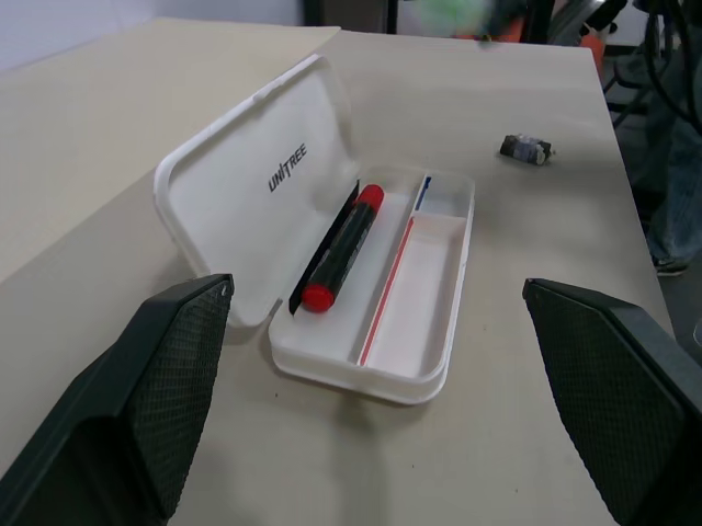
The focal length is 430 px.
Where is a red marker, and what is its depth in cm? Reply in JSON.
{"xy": [323, 287], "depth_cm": 21.8}
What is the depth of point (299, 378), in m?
0.202
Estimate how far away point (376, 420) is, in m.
0.185
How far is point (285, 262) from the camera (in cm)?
22.7
